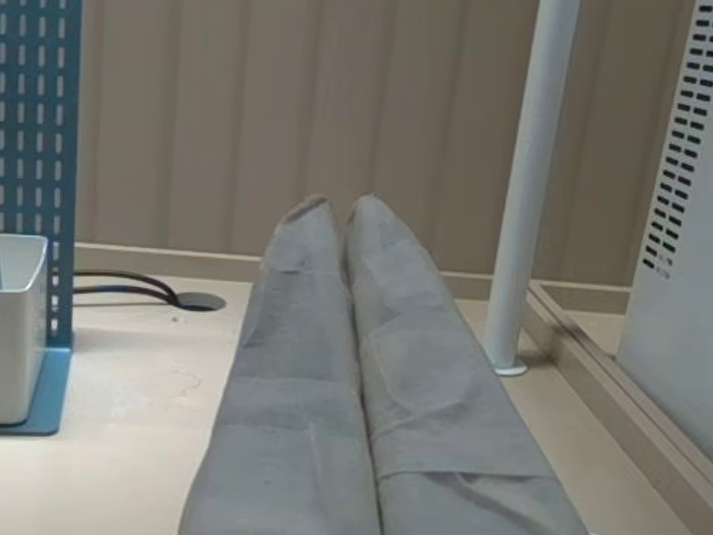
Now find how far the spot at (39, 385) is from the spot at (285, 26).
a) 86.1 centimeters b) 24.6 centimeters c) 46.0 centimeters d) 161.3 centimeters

c

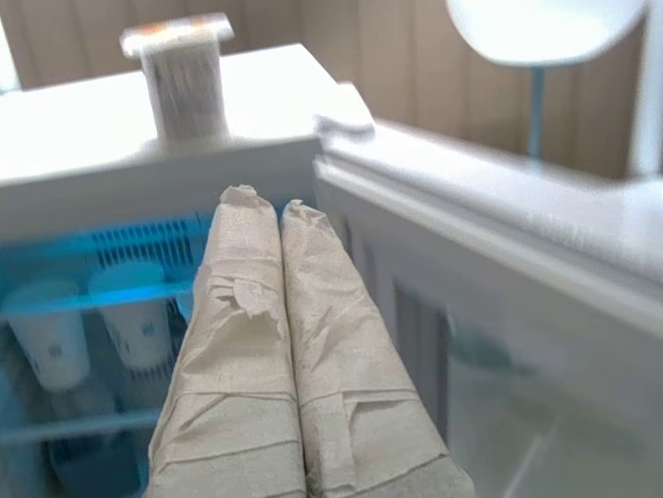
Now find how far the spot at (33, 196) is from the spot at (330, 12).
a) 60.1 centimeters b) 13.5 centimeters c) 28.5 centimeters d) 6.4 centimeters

a

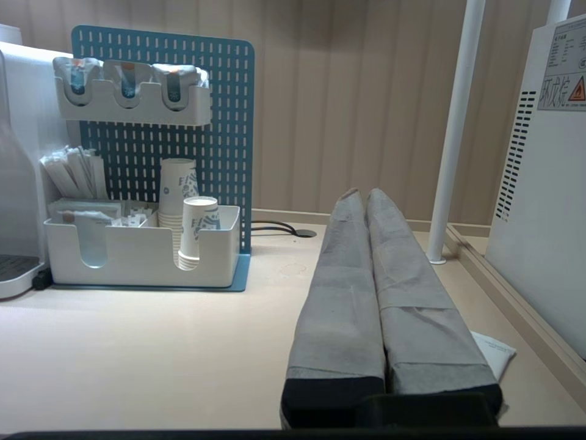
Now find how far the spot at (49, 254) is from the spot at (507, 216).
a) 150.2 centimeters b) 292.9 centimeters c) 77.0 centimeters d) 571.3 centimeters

c

